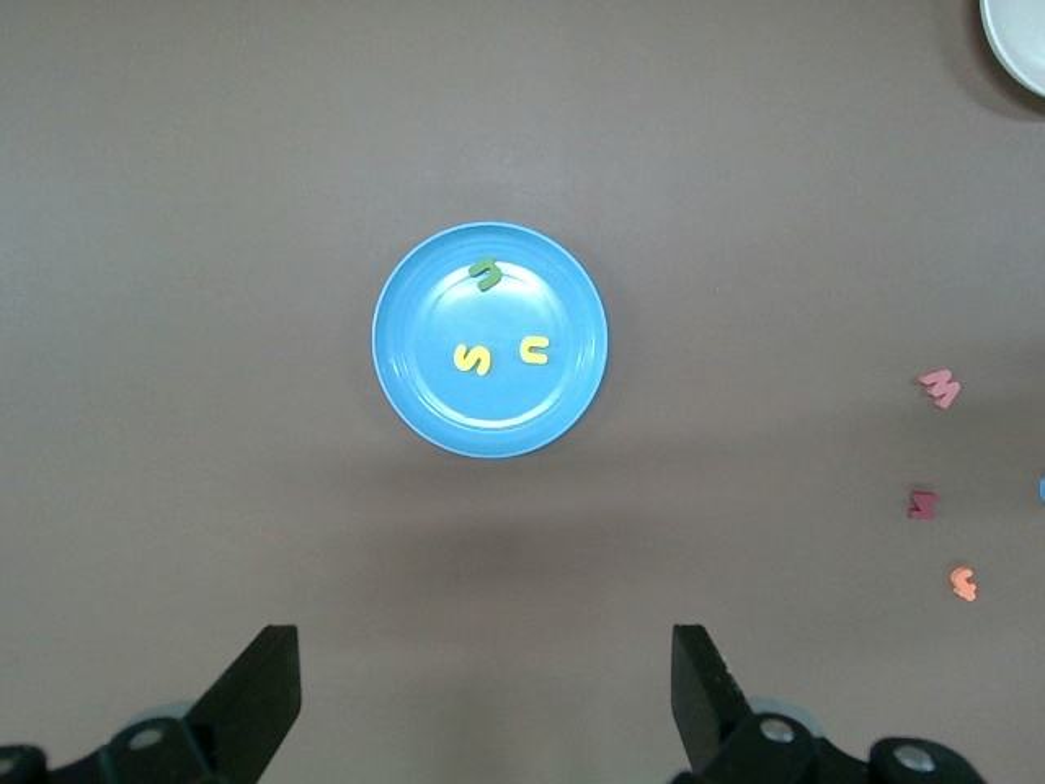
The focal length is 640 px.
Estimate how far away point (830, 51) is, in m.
0.524
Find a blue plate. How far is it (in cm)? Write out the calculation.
Location: (492, 342)
Edge pixels: (489, 222), (489, 456)
Apparent size = 456 - 222 = 234 px
True size ~ 19.6 cm
Depth = focal length * true size / apparent size = 640 * 19.6 / 234 = 53.6 cm
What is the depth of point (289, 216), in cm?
53.9
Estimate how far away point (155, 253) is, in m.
0.542
